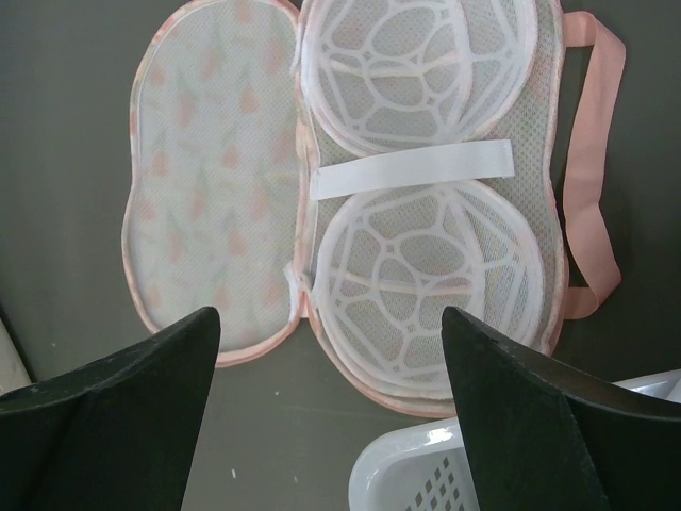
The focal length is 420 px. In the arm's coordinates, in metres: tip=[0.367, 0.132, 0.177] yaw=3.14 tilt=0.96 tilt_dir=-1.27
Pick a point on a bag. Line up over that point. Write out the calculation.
Bag: at (315, 144)
Going straight down, the gripper lands at: (419, 292)
Error right in the image ≈ -0.075 m
Error up in the image ≈ 0.111 m
Image right, in the arm's axes = (cos(yaw), sin(yaw)) = (cos(3.14), sin(3.14)) = (-1.000, 0.002)
Image up, in the arm's axes = (-sin(yaw), cos(yaw)) = (-0.002, -1.000)
Move = error right × image right + error up × image up = -0.075 × (-1.000, 0.002) + 0.111 × (-0.002, -1.000) = (0.075, -0.111) m
New position = tip + move = (0.367, 0.132) + (0.075, -0.111) = (0.442, 0.021) m
Distance to move = √(0.075² + (-0.111)²) = 0.134 m
Lined up before moving (within 0.02 m)? 0.134 ≥ 0.02, so no
